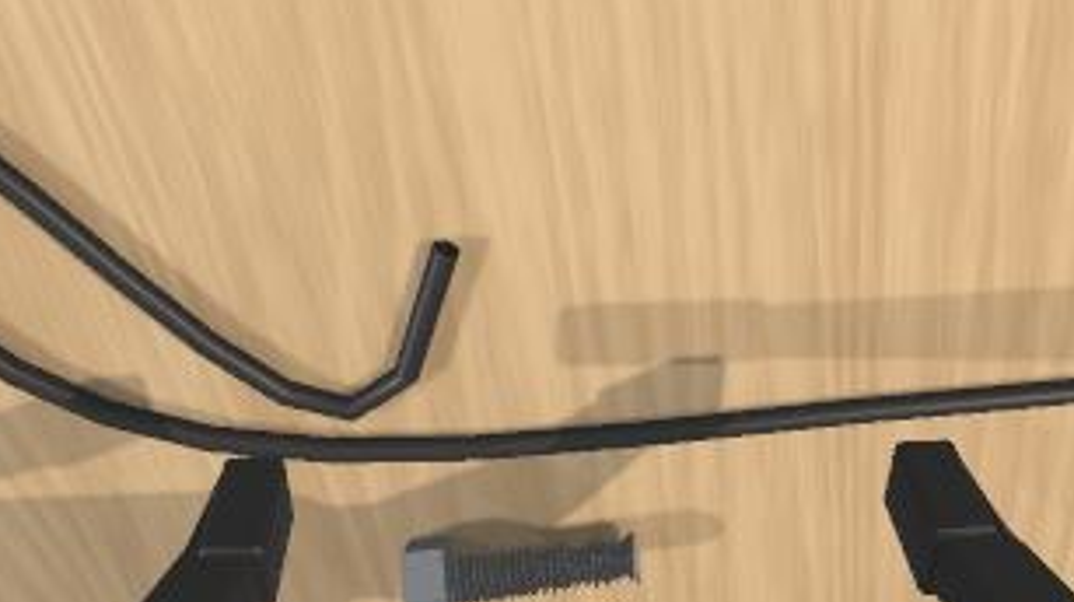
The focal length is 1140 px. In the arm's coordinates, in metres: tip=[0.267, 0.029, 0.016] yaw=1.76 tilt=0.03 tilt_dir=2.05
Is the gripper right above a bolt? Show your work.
Bolt: pixel (502, 575)
Where the gripper would land: (571, 334)
Gap right in the picture ≈ -0.013 m
Gap up in the picture ≈ -0.048 m
Picture right, in the arm's axes = (cos(yaw), sin(yaw)) = (cos(1.76), sin(1.76)) = (-0.188, 0.982)
Picture up, in the arm's axes = (-sin(yaw), cos(yaw)) = (-0.982, -0.188)
Move = gap right × picture right + gap up × picture up = -0.013 × (-0.188, 0.982) + (-0.048) × (-0.982, -0.188) = (0.050, -0.004) m
Goal = tip + move = (0.267, 0.029) + (0.050, -0.004) = (0.317, 0.025) m
Distance to move = √(0.050² + (-0.004)²) = 0.050 m
Lined up (within 0.02 m)? 0.050 ≥ 0.02, so no
